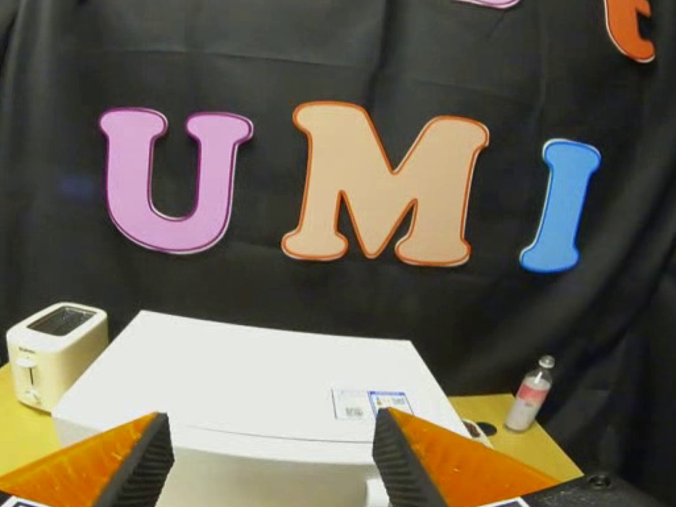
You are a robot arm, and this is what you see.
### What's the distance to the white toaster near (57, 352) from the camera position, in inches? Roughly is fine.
Depth: 21 in.

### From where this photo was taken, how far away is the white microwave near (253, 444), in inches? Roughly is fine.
Roughly 13 in.

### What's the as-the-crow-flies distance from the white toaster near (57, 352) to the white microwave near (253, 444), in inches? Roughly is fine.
17 in

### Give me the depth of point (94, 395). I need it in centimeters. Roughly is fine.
I'd estimate 33 cm.

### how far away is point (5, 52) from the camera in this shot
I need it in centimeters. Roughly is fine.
Its depth is about 64 cm.

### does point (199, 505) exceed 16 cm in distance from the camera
yes

